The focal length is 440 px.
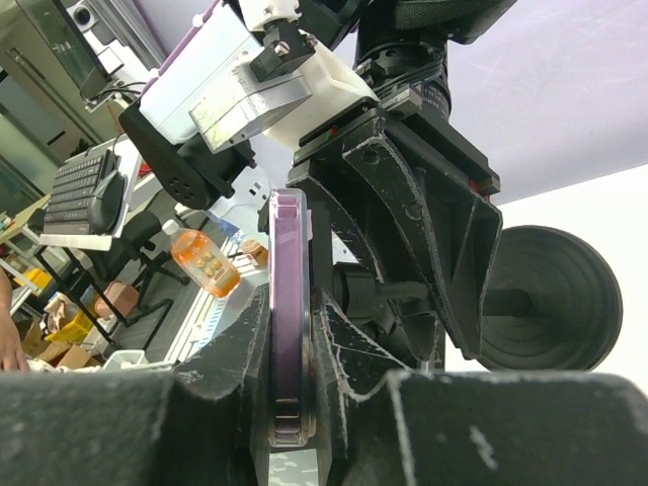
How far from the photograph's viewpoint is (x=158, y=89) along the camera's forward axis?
0.36 meters

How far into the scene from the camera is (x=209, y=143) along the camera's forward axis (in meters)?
0.19

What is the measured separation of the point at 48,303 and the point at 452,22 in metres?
3.46

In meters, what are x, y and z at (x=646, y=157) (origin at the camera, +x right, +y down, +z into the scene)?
(0.482, -0.128, 0.680)

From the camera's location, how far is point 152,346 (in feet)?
8.37

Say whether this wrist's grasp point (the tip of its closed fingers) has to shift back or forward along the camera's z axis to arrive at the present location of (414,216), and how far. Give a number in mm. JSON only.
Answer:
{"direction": "forward", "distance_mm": 57}

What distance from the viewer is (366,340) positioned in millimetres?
96

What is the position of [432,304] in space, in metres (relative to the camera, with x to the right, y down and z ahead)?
(0.053, 0.030, 0.220)

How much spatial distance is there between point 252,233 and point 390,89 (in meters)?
0.30

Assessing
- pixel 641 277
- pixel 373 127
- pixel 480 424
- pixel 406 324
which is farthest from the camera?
pixel 641 277

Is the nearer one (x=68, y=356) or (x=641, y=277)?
(x=641, y=277)

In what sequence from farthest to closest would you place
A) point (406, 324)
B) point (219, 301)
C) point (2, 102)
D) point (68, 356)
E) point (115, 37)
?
point (2, 102) > point (68, 356) > point (219, 301) > point (115, 37) > point (406, 324)

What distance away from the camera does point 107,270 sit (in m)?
2.79

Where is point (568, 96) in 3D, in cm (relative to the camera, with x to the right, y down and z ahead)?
(34.8, -20.9, 64.2)

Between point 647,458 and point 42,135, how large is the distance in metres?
5.81

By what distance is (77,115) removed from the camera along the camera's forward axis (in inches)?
187.76

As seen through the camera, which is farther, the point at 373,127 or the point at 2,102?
the point at 2,102

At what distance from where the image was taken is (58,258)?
2.78 m

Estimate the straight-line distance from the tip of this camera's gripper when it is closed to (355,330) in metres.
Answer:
0.05

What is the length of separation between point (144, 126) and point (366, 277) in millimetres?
298

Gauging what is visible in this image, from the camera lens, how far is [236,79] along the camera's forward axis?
0.561 ft

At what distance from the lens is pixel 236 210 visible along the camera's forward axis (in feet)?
1.53

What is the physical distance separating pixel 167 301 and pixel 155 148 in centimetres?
261.7

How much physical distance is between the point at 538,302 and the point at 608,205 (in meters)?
0.43

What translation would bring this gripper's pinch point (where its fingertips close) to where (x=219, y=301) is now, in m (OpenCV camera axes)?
(-0.227, 0.114, 0.824)

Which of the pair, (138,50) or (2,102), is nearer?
(138,50)

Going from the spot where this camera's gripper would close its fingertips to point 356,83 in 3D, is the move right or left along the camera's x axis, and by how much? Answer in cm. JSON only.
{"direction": "right", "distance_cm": 2.5}
